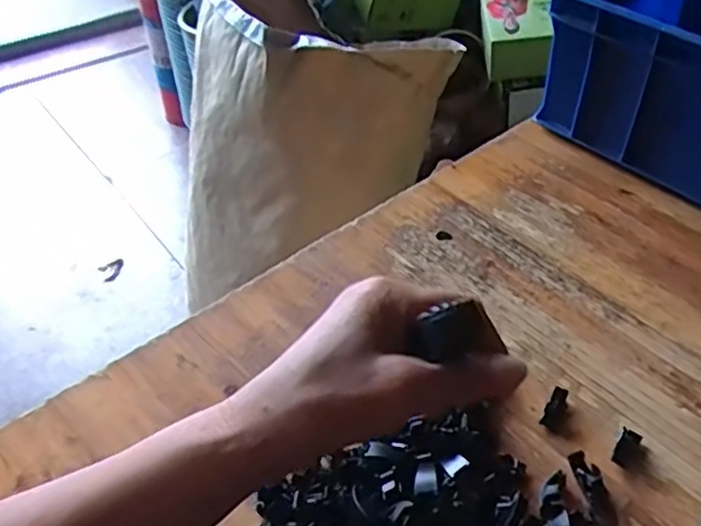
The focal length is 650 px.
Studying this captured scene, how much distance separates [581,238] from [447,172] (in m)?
0.124

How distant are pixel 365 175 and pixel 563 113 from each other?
0.430 meters

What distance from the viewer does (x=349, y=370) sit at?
249 millimetres

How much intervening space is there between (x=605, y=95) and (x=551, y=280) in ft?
0.575

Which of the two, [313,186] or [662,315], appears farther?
[313,186]

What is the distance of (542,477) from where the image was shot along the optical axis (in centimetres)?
34.4

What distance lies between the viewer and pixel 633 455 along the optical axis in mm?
352

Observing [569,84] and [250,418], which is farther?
[569,84]

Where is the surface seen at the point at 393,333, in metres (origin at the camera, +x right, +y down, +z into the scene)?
(0.017, 0.028, 0.257)

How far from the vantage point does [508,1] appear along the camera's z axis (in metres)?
1.300

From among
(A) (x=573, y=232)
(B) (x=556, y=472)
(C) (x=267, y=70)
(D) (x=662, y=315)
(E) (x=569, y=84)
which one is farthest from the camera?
(C) (x=267, y=70)

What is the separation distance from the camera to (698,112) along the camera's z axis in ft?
1.515

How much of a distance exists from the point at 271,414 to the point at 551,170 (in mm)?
376

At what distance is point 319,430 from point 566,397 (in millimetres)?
187

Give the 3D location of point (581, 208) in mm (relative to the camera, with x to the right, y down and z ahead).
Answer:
(181, -43, 503)

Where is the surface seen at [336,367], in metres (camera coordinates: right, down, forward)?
(-0.005, 0.040, 0.250)

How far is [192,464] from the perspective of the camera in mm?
251

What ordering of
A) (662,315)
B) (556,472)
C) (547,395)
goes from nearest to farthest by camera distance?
1. (556,472)
2. (547,395)
3. (662,315)

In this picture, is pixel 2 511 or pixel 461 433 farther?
pixel 461 433

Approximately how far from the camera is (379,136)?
0.935 m

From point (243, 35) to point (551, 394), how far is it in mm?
705

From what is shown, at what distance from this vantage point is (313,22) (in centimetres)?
106.5

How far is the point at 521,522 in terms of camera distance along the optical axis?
309 millimetres
